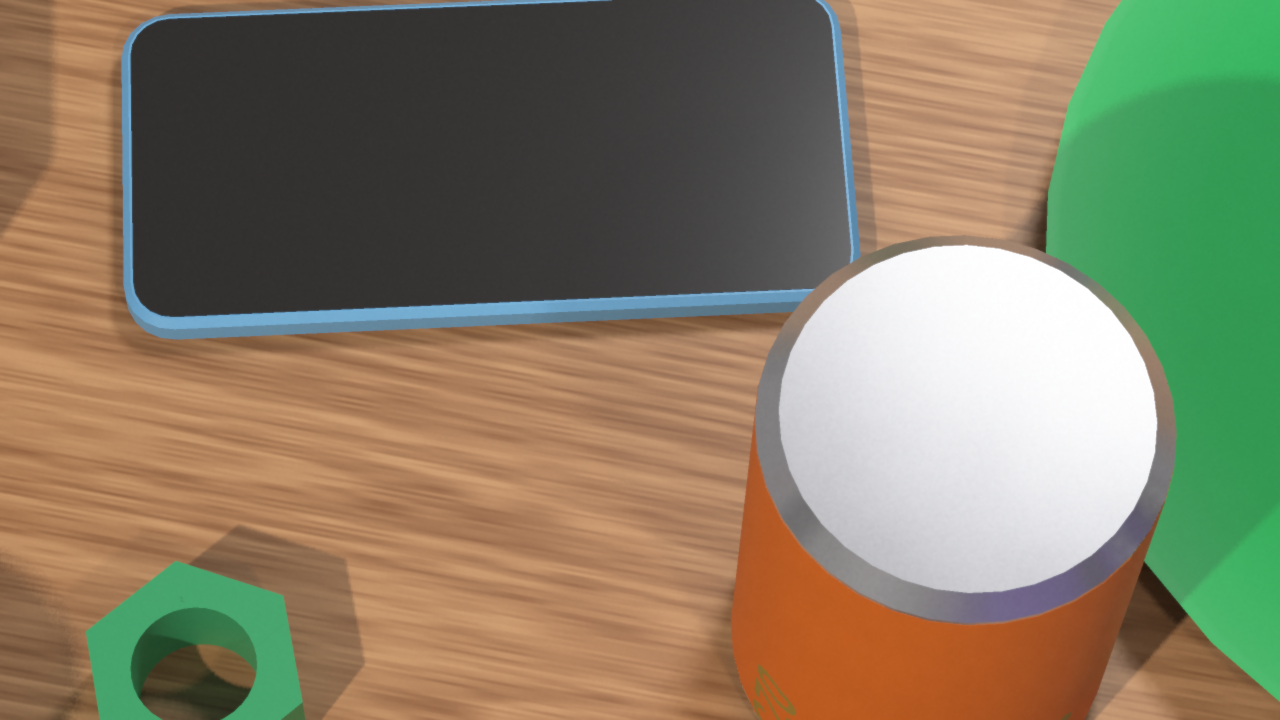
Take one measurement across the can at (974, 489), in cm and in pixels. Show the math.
Actual size ≈ 7.2 cm
Edges: (749, 464), (1161, 511)
Size in the image = √((1161 − 749)² + (511 − 464)²) = 415 px
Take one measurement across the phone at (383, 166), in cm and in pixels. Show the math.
Actual size ≈ 14.9 cm
Edges: (123, 178), (850, 147)
Size in the image = √((850 − 123)² + (178 − 147)²) = 728 px
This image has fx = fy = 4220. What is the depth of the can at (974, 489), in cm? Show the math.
Distance from the camera = focal length × actual size ÷ size in the image = 4220 × 7.2 ÷ 415 = 73.2 cm
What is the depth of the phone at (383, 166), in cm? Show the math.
Distance from the camera = focal length × actual size ÷ size in the image = 4220 × 14.9 ÷ 728 = 86.4 cm
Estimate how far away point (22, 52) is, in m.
0.886
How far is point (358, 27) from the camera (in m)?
0.880
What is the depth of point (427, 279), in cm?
85.7
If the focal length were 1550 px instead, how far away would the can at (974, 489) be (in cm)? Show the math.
Distance from the camera = focal length × actual size ÷ size in the image = 1550 × 7.2 ÷ 415 = 26.9 cm
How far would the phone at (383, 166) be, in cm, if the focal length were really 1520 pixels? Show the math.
Distance from the camera = focal length × actual size ÷ size in the image = 1520 × 14.9 ÷ 728 = 31.1 cm
